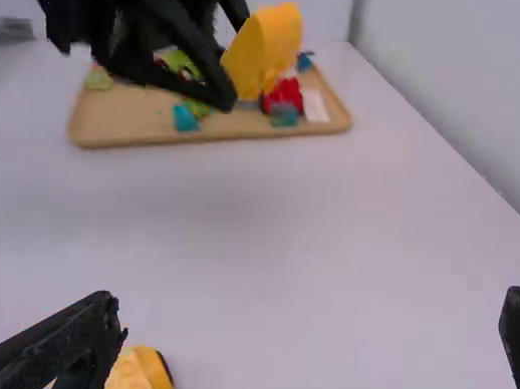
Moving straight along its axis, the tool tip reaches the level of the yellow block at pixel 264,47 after 0.129 meters.
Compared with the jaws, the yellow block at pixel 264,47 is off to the left.
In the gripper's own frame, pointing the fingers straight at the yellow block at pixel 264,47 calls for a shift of 0.022 meters left and 0.041 meters up.
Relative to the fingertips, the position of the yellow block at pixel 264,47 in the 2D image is higher.
